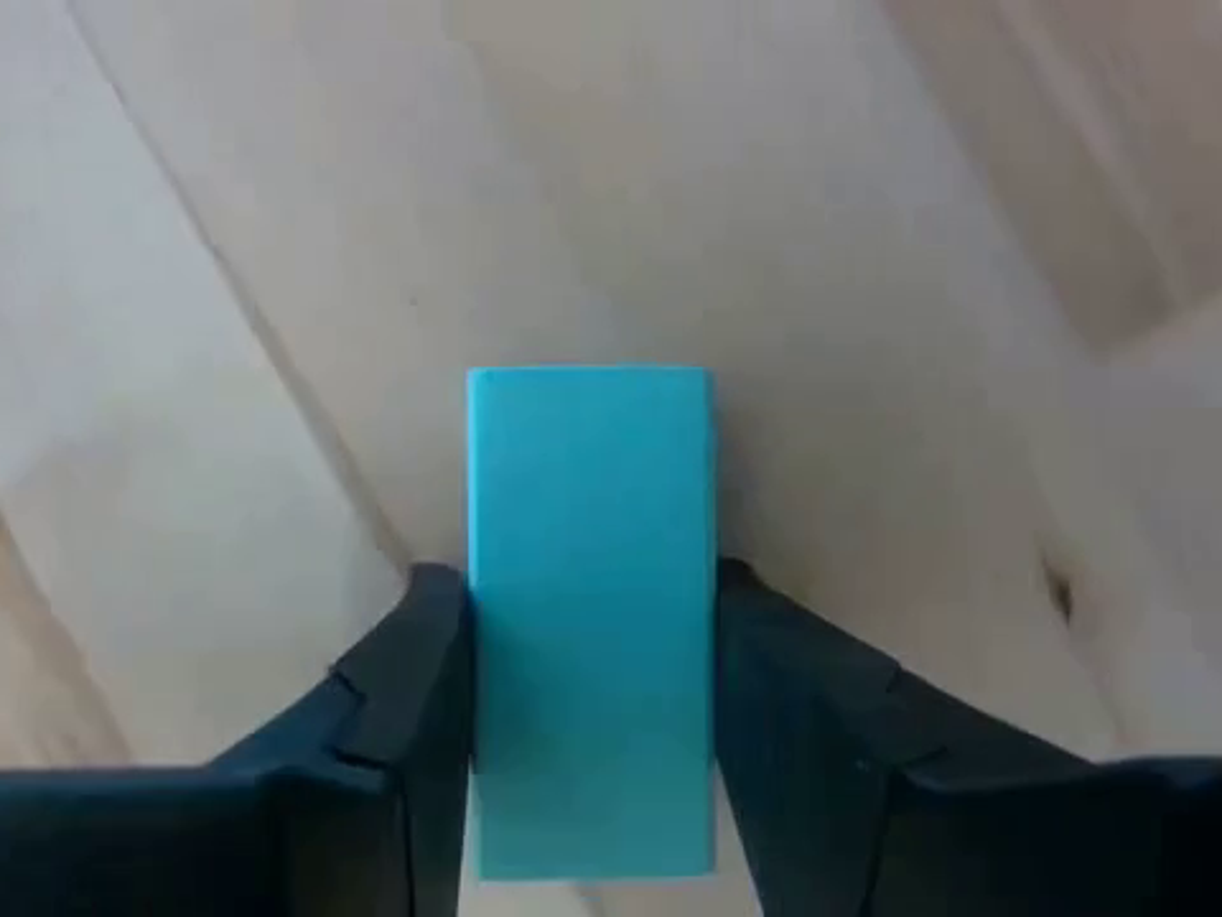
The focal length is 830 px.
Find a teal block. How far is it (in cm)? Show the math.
Pixel: (591, 434)
Edge pixels: (479, 622), (711, 622)
Size in the image = 711 - 479 = 232 px
True size ~ 2.7 cm
Distance = focal length * true size / size in the image = 830 * 2.7 / 232 = 9.7 cm
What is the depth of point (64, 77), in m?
0.108
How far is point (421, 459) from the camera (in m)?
0.109
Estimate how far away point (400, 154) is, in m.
0.108
